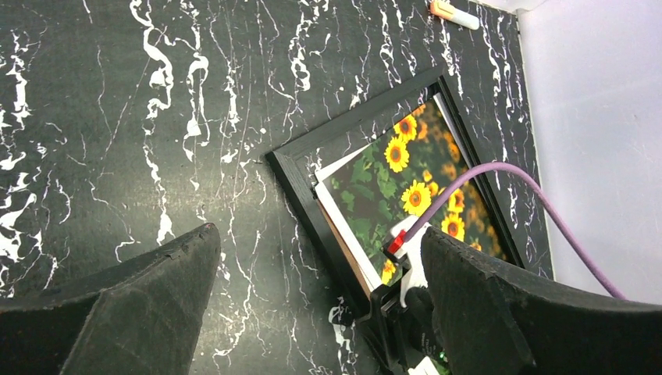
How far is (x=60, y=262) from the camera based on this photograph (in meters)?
0.299

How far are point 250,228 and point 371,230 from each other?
173 millimetres

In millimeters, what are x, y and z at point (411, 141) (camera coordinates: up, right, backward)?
(76, 133, -524)

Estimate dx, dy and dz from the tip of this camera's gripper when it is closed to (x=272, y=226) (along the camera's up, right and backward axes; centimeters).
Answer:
(-2.5, -6.0, -25.3)

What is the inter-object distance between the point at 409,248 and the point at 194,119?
263 mm

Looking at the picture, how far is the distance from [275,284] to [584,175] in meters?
0.668

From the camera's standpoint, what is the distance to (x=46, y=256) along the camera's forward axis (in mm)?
295

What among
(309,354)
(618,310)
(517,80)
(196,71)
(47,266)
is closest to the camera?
(618,310)

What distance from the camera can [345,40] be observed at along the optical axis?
483 millimetres

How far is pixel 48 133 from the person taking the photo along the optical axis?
0.303 m

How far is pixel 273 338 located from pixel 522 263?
1.638 feet

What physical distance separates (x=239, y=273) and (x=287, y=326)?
90mm

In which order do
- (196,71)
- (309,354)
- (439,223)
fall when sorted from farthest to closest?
(439,223), (309,354), (196,71)

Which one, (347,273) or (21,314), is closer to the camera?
(21,314)

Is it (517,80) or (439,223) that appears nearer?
(439,223)

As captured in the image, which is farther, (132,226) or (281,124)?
(281,124)

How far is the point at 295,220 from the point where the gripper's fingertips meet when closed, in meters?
0.273

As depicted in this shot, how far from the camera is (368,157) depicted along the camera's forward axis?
478 mm

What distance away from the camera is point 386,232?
48.2 cm

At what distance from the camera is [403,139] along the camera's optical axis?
0.516 meters

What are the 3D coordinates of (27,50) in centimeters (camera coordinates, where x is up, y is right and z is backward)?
(12.7, -26.9, -30.2)

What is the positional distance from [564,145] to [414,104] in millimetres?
402

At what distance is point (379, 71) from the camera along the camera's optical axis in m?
0.510

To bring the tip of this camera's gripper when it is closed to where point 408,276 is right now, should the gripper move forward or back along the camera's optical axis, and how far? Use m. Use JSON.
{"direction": "forward", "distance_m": 0.173}

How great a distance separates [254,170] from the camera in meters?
0.398

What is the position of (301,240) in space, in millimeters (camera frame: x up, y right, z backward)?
(-61, -29, -420)

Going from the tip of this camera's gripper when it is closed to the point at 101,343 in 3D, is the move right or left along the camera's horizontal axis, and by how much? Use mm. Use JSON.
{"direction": "left", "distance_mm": 45}
